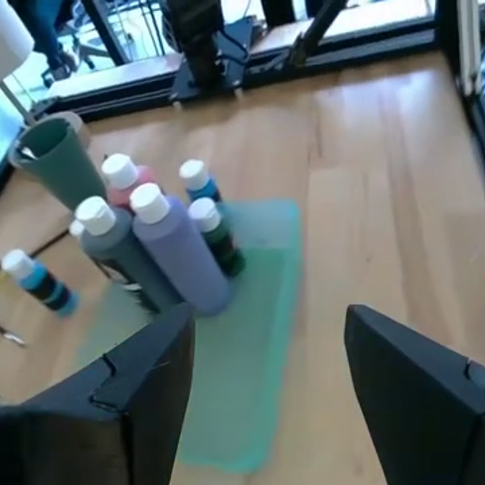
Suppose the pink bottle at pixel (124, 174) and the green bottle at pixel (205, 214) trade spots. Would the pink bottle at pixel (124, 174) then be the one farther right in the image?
Yes
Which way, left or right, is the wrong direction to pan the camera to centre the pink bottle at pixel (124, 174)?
Right
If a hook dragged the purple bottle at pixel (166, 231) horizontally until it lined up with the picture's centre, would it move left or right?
Right
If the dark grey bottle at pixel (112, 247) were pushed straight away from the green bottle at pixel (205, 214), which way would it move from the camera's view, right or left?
Left
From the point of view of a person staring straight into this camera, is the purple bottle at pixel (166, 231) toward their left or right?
Right
